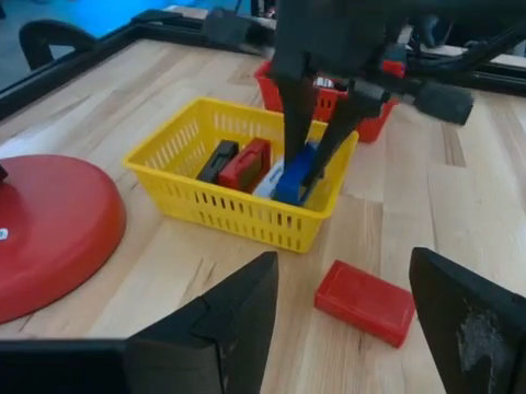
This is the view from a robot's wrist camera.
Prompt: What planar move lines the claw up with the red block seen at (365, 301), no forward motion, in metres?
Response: right by 0.022 meters; down by 0.085 meters

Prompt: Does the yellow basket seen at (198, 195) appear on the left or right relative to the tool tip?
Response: left

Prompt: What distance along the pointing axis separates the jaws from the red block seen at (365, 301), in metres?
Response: ~0.097 meters

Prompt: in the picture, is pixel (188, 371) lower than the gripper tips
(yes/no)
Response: yes

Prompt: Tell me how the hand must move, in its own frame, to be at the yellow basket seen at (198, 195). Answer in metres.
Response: left by 0.091 meters; down by 0.025 meters; forward by 0.135 meters

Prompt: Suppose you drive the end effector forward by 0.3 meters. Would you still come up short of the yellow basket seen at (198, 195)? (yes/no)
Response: no

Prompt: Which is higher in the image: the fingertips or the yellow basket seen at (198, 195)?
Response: the yellow basket seen at (198, 195)

